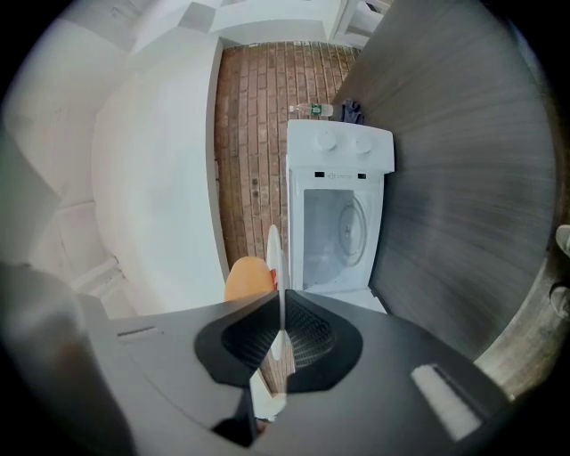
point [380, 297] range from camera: 11.8 inches
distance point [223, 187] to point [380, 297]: 35.4 inches
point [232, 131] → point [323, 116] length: 21.0 inches
